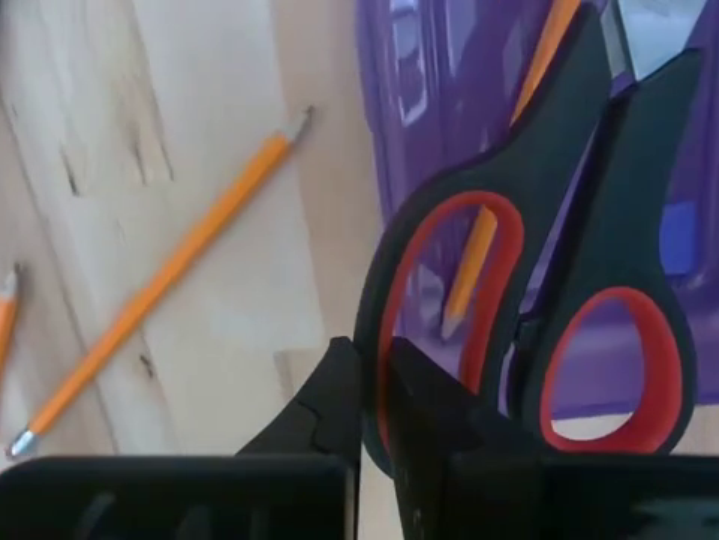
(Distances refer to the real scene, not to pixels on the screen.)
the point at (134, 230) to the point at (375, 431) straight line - 12.6 cm.
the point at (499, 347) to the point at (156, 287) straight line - 12.6 cm.
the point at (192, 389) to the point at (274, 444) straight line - 14.6 cm.
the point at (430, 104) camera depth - 16.2 cm.
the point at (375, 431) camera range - 9.3 cm.
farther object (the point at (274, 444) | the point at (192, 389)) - The point at (192, 389).
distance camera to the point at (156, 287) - 17.7 cm.
